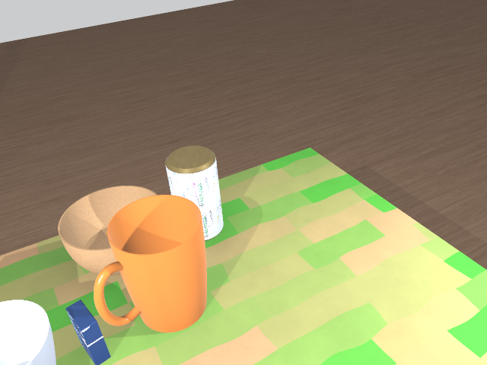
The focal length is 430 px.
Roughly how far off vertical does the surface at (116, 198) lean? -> 5 deg
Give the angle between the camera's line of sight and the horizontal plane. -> 34 deg
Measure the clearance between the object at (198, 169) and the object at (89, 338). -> 173mm
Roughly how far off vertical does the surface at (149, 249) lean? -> 4 deg
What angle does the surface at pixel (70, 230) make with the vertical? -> 9 deg
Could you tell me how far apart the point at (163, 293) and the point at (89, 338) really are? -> 85mm
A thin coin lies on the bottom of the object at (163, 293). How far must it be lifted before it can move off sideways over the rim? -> 124mm
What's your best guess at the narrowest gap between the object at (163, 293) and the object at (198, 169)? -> 59mm
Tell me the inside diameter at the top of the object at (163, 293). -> 94mm
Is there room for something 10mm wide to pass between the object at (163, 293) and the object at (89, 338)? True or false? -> false
